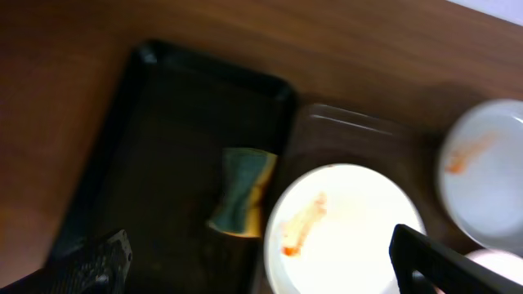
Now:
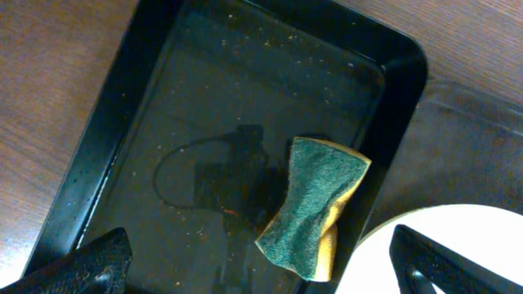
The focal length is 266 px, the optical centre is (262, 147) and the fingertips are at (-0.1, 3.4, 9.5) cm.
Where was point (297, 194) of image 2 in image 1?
[231, 183]
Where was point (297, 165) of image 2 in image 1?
[227, 165]
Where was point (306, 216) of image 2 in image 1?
[237, 195]
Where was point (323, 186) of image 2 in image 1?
[245, 174]
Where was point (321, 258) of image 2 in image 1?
[251, 222]
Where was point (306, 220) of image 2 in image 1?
[238, 197]
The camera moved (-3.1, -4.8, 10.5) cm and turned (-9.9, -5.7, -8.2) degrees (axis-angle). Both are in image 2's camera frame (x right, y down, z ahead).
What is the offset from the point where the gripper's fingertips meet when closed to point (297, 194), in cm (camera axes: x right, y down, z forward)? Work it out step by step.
Match in image 1: (231, 183)
Lens distortion: small
With the camera's turn undone = (231, 183) rotated by (9.9, 5.7, 8.2) degrees = (256, 134)
Shift in y = 134 - 194 = -60 px
Pixels from centre = 134 - 147 = -13 px
Depth = (focal length × move down - pixels from centre × move ahead) / shift = (266 × (-4.8) - (-13) × 10.5) / (-60) = (-1276.8 - (-136.5)) / (-60) = -1140.3 / (-60) = 19.0 cm
Right of the camera = (x - centre x) × depth / focal length = (297 - 262) × 19.0 / 266 = 2.5 cm
Down from the camera = (y - centre y) × depth / focal length = (194 - 147) × 19.0 / 266 = 3.4 cm
Offset = (right, down, depth) - fingertips = (2.5, 3.4, 19.0) - (-0.1, 3.4, 9.5) = (2.6, 0.0, 9.5) cm
Would the fingertips close on that exact spot? no
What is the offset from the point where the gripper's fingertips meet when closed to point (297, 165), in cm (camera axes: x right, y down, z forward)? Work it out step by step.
Match in image 1: (227, 165)
Lens distortion: small
With the camera's turn undone = (227, 165) rotated by (9.9, 5.7, 8.2) degrees = (255, 116)
Shift in y = 116 - 165 = -49 px
Pixels from centre = 116 - 147 = -31 px
Depth = (focal length × move down - pixels from centre × move ahead) / shift = (266 × (-4.8) - (-31) × 10.5) / (-49) = (-1276.8 - (-325.5)) / (-49) = -951.3 / (-49) = 19.4 cm
Right of the camera = (x - centre x) × depth / focal length = (297 - 262) × 19.4 / 266 = 2.6 cm
Down from the camera = (y - centre y) × depth / focal length = (165 - 147) × 19.4 / 266 = 1.3 cm
Offset = (right, down, depth) - fingertips = (2.6, 1.3, 19.4) - (-0.1, 3.4, 9.5) = (2.7, -2.1, 9.9) cm
Would the fingertips close on that exact spot? no
